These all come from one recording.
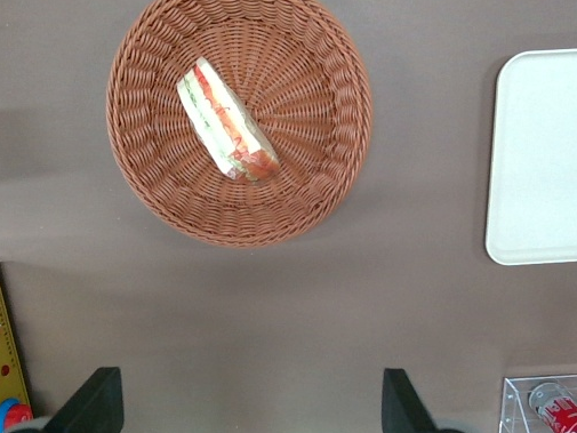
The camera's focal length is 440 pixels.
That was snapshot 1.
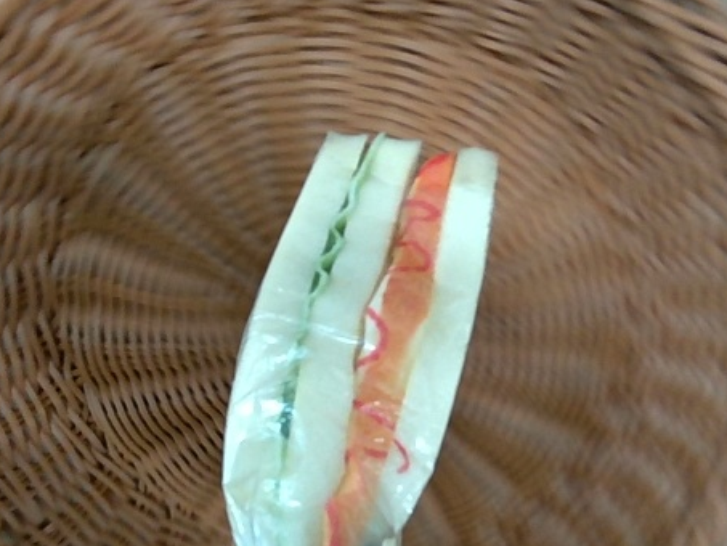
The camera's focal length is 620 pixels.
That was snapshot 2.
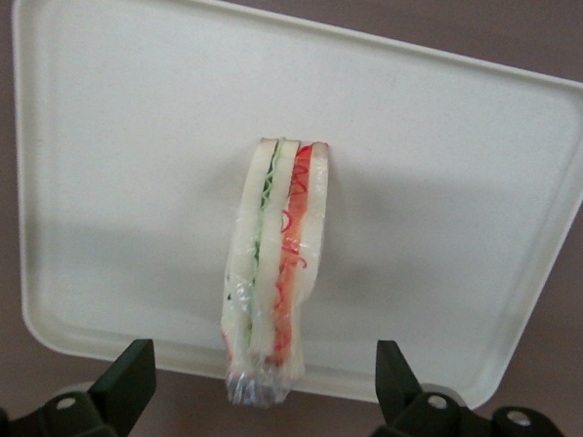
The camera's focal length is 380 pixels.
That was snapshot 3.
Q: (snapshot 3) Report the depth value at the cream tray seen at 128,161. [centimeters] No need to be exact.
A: About 26cm.
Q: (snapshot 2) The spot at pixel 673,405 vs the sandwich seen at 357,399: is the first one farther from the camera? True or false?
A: True
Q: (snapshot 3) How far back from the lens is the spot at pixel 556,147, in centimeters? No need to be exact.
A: About 26cm.
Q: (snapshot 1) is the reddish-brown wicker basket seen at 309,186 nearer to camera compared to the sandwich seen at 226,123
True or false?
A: False
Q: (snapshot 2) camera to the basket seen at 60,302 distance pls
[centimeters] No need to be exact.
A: I'd estimate 24cm.
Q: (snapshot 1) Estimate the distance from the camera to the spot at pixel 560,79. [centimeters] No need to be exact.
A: Close to 53cm.
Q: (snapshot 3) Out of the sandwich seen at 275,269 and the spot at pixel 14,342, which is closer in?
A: Should be the sandwich seen at 275,269.
